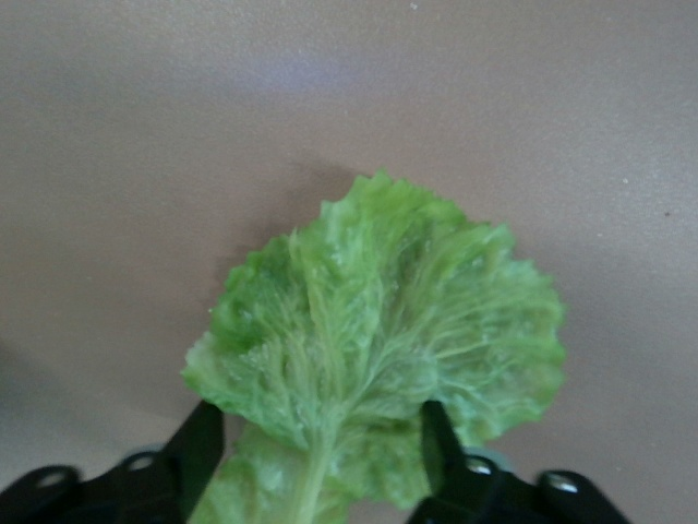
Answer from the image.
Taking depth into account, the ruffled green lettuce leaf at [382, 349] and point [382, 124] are 7 cm apart.
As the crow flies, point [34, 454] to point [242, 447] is 10 cm.
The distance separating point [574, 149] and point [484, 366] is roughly 7 cm.
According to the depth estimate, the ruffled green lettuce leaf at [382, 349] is 13 cm from the camera.
